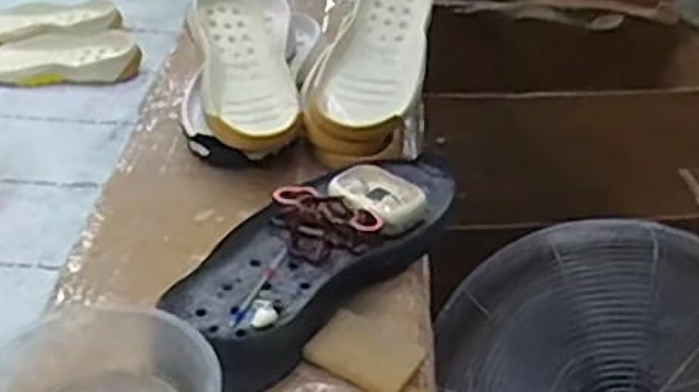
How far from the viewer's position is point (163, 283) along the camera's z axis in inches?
24.92

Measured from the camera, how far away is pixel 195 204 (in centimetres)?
72.9

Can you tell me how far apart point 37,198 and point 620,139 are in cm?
95.5

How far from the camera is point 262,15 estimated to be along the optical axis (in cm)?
87.8

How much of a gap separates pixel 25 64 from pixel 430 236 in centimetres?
73.4

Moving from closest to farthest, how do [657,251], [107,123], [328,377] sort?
[328,377], [107,123], [657,251]

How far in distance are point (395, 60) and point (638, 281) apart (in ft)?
1.605

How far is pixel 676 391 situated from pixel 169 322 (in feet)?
2.874

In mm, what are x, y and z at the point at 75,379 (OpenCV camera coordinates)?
(-165, 110, 519)

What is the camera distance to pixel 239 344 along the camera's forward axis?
554mm

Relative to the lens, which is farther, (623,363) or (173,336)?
(623,363)

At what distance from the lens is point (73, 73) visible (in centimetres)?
101.8

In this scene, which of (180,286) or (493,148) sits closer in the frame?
(180,286)

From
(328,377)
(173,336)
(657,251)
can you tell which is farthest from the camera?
(657,251)

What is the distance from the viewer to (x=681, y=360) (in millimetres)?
1144

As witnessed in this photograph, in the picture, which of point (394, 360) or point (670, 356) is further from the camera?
point (670, 356)

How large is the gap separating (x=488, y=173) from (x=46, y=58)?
80.4cm

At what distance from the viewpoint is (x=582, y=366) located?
119.4cm

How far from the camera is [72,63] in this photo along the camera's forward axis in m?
1.016

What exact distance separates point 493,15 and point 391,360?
1.221m

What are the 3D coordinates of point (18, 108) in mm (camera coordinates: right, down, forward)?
(-366, -97, 951)

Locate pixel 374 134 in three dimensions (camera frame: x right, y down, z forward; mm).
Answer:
(22, -55, 772)

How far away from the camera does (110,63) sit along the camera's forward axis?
1.018m
